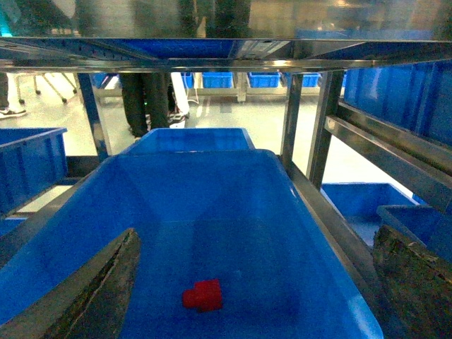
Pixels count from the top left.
the red block major axis length: 6 centimeters.
the red block width estimate: 4 centimeters.
farther one between the blue box and the red block: The red block.
